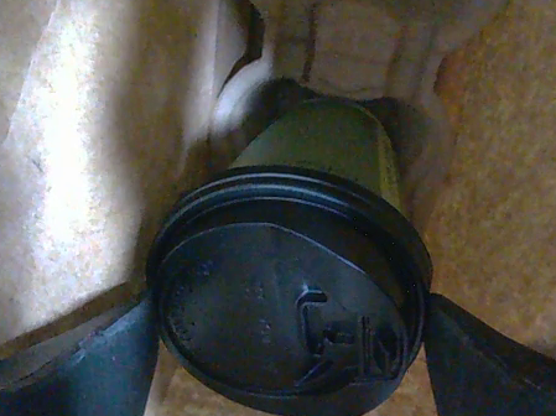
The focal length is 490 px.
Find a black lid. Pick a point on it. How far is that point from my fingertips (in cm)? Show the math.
Where the fingertips would meet: pixel (290, 304), depth ≈ 14.9 cm
Black lid: pixel (289, 277), depth ≈ 11.8 cm
Ahead = object depth − fingertip depth = 11.8 − 14.9 = -3.1 cm
Right of the fingertips ≈ 0.1 cm
Down from the fingertips ≈ -1.0 cm
Distance = √(ahead² + right² + down²) = √((-3.1)² + 0.1² + (-1.0)²) = 3.3 cm
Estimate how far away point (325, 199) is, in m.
0.12
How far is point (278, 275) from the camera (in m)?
0.12
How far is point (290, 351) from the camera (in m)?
0.12
